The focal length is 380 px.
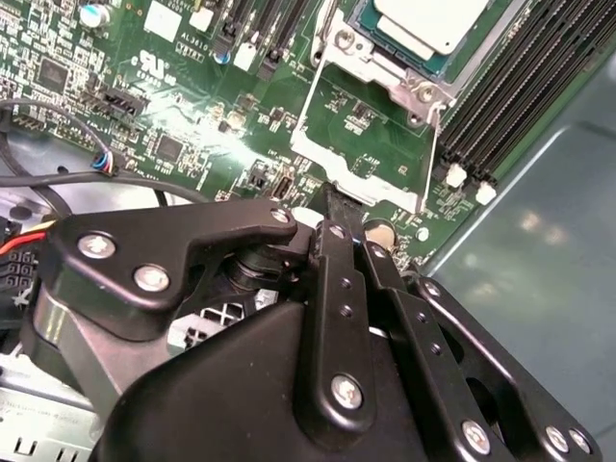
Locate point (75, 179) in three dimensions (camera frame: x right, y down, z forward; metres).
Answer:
(-0.112, -0.024, 0.182)

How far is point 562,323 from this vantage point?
0.147m

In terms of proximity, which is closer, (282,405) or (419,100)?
(282,405)

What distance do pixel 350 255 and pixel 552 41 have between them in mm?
147

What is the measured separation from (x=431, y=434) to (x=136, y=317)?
0.185ft

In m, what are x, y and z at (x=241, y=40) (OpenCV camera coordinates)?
(-0.027, -0.078, 0.157)

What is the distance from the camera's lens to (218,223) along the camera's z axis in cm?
9.6

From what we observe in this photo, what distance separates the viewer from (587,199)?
0.160m

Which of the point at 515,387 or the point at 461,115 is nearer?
the point at 515,387

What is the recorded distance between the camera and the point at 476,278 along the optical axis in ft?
0.649

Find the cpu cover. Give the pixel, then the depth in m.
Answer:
[370, 182], 0.195 m

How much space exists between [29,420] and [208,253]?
0.150 metres

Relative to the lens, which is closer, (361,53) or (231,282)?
(231,282)

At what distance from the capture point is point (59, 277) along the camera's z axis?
0.065 m

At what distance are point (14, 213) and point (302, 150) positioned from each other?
0.172 meters

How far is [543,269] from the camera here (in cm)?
16.5

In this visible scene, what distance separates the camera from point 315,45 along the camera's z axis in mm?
169

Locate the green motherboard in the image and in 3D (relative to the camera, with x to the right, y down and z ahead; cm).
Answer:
[192,124], at (-5.6, -5.1, 18.6)

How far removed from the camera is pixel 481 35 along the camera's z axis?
169 mm
